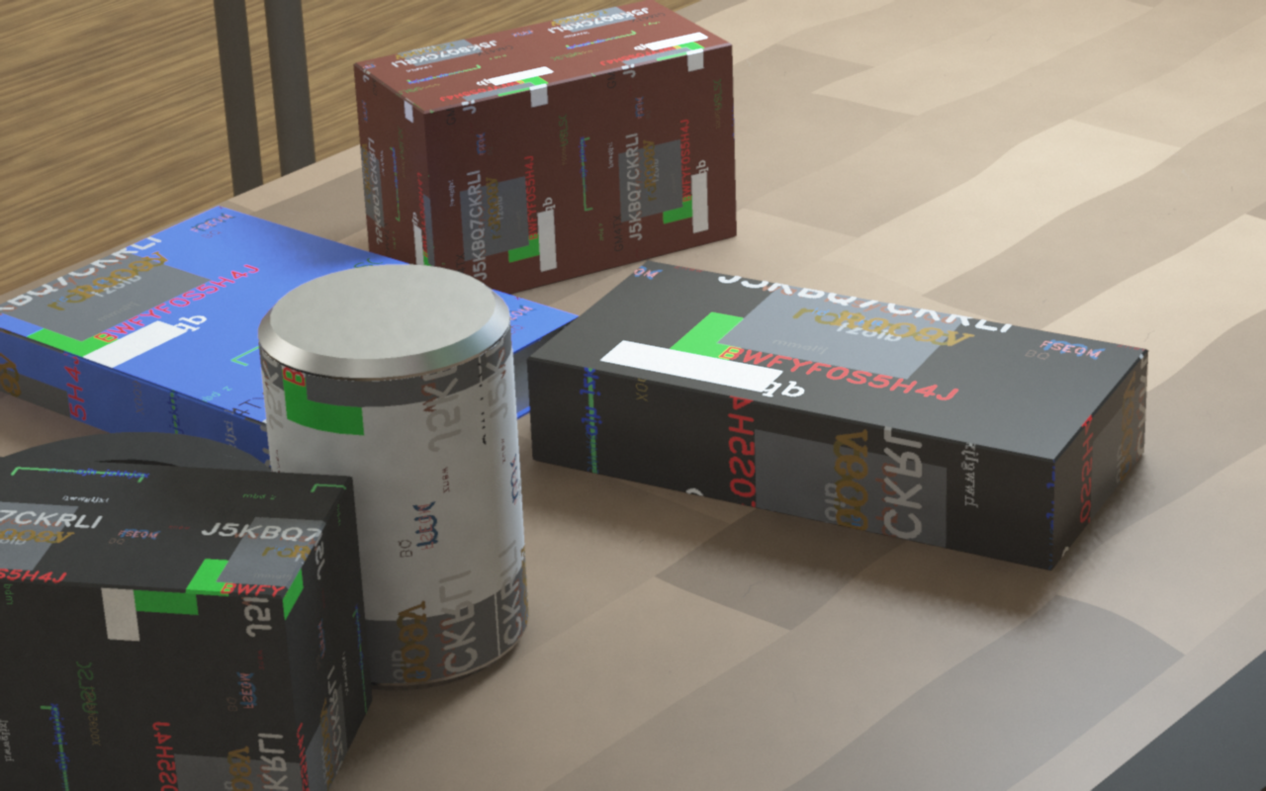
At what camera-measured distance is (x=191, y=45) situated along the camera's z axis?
3318 mm

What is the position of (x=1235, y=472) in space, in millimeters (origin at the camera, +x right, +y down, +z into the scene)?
(201, 26, 1000)

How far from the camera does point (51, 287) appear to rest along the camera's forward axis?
1107 mm

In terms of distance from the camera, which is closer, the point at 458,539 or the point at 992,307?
the point at 458,539

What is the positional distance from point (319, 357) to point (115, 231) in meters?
2.047

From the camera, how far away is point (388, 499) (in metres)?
0.863

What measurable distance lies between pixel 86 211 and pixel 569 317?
1910mm

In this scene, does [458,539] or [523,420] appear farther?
[523,420]

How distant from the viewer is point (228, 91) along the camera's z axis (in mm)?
2651

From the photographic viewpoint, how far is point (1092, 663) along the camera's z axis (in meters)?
0.895

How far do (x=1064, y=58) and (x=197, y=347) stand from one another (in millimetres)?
483

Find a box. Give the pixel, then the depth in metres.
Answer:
[843,410], 0.963 metres

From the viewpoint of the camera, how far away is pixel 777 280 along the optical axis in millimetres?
1153

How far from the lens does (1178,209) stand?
1.200m

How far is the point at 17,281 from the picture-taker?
108.51 inches

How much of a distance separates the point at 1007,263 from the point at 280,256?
0.916ft

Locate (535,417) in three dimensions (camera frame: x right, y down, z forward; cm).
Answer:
(-3.3, 0.8, 101.7)

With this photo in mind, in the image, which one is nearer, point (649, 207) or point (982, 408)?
point (982, 408)
